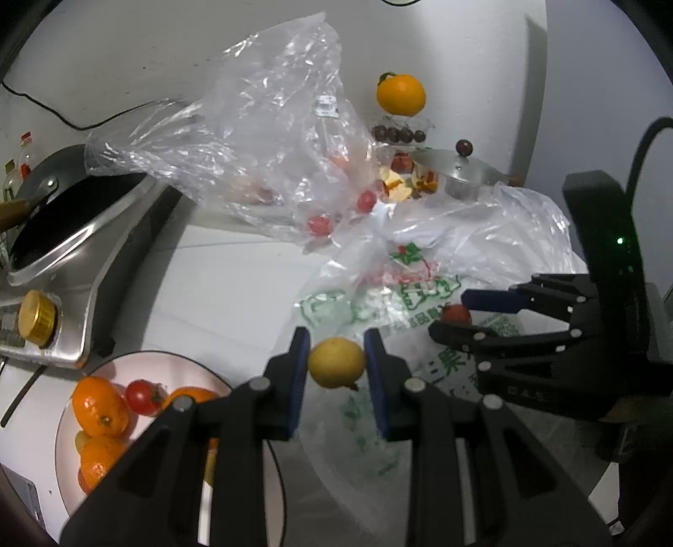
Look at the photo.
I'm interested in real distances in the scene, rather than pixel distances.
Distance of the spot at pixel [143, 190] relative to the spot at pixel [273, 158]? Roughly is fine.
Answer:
It comes to 0.16 m.
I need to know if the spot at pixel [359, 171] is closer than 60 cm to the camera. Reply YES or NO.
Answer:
YES
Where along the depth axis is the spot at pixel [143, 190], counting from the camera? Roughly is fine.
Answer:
Roughly 0.22 m.
